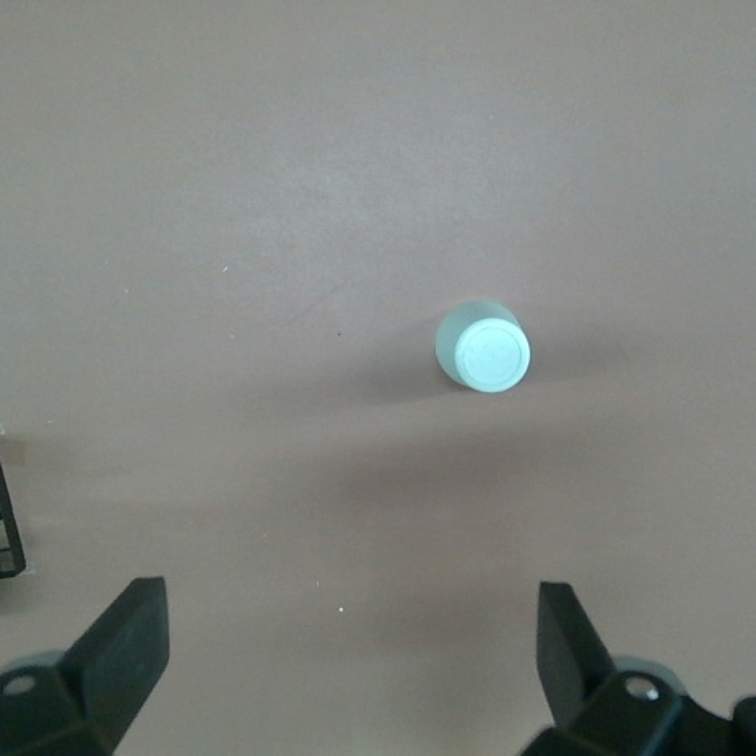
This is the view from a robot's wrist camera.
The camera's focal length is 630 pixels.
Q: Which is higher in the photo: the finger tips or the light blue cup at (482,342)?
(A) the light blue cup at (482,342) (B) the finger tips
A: A
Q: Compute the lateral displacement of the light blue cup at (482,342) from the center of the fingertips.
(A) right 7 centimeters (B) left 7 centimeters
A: A
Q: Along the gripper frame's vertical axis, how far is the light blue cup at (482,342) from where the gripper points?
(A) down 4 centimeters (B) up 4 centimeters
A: B
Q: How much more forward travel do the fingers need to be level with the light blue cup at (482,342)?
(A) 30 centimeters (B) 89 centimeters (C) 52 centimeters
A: A
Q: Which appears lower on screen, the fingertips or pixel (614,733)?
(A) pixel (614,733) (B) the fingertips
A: A
